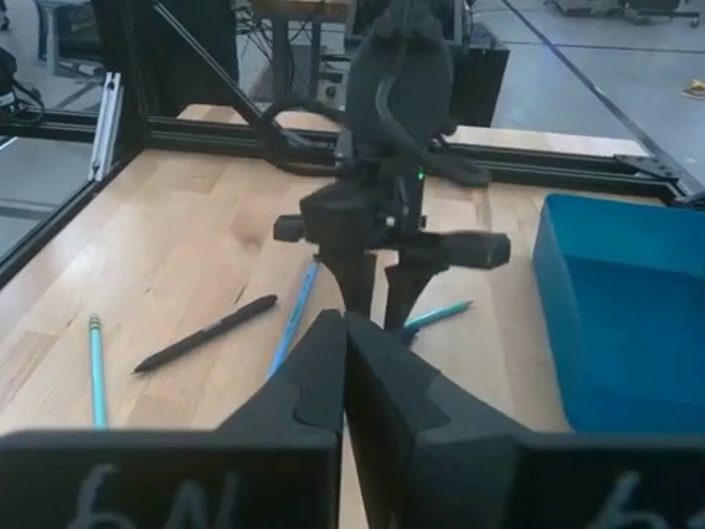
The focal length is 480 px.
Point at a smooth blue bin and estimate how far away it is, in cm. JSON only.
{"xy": [654, 272], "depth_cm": 48.5}
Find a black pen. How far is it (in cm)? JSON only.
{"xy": [262, 303], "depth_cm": 43.8}
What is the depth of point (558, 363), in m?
0.378
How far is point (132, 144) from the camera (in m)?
0.698
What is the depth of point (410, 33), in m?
0.262
